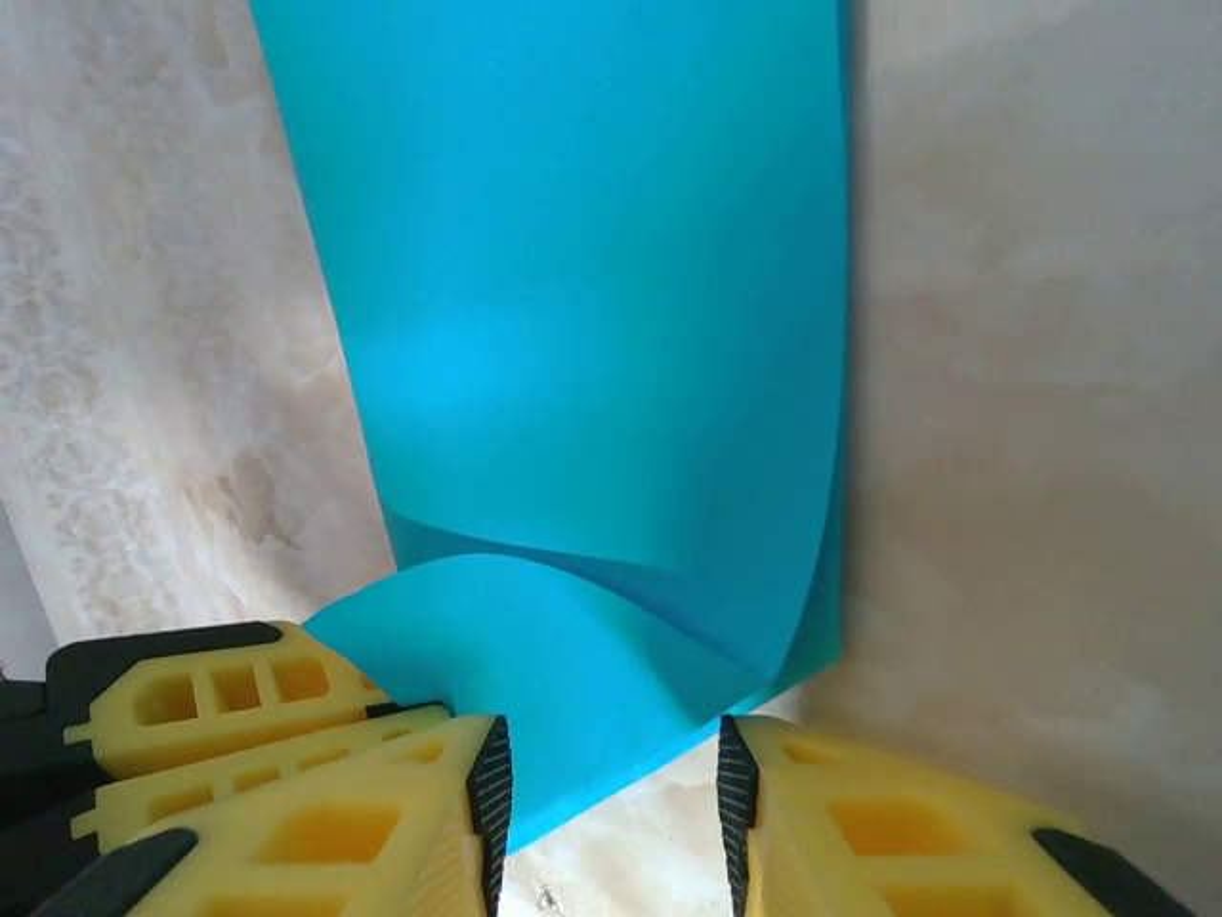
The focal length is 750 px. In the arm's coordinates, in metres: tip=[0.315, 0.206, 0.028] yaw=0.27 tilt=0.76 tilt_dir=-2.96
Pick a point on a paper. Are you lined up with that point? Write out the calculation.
Paper: at (579, 205)
Spot straight below the gripper: (679, 702)
Offset right in the picture ≈ -0.021 m
Offset up in the picture ≈ 0.063 m
Picture right, in the arm's axes = (cos(yaw), sin(yaw)) = (cos(0.27), sin(0.27)) = (0.964, 0.267)
Picture up, in the arm's axes = (-sin(yaw), cos(yaw)) = (-0.267, 0.964)
Move = offset right × picture right + offset up × picture up = -0.021 × (0.964, 0.267) + 0.063 × (-0.267, 0.964) = (-0.037, 0.055) m
New position = tip + move = (0.315, 0.206) + (-0.037, 0.055) = (0.278, 0.261) m
Distance to move = √((-0.037)² + 0.055²) = 0.066 m
Lined up (within 0.02 m)? 0.066 ≥ 0.02, so no
